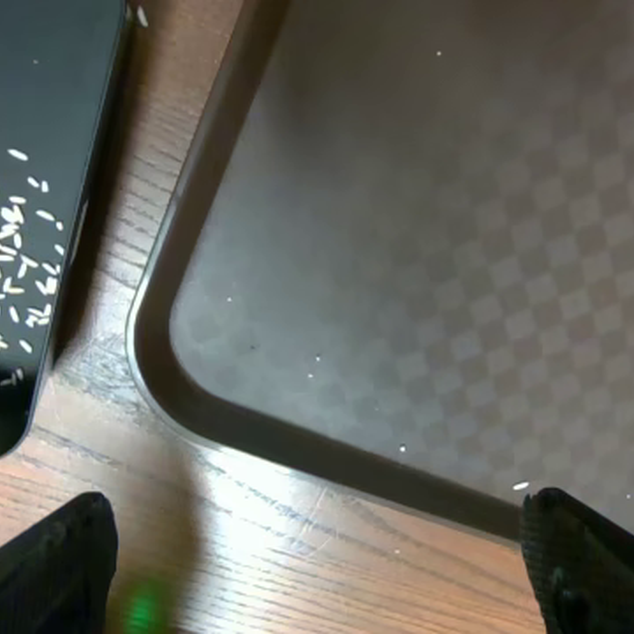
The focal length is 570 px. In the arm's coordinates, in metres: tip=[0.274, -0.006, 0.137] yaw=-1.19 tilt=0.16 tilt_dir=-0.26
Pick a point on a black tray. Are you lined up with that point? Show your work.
Black tray: pixel (511, 284)
Going straight down, the gripper lands at: (285, 284)
Error right in the picture: about 0.096 m
Error up in the picture: about -0.001 m
Picture right, in the arm's axes = (cos(yaw), sin(yaw)) = (cos(-1.19), sin(-1.19)) = (0.372, -0.928)
Picture up, in the arm's axes = (-sin(yaw), cos(yaw)) = (0.928, 0.372)
Move = error right * picture right + error up * picture up = 0.096 * (0.372, -0.928) + (-0.001) * (0.928, 0.372) = (0.035, -0.089) m
Goal = tip + move = (0.274, -0.006) + (0.035, -0.089) = (0.309, -0.095) m
Distance to move = sqrt(0.035^2 + (-0.089)^2) = 0.096 m
Lined up (within 0.02 m)? 0.096 >= 0.02, so no
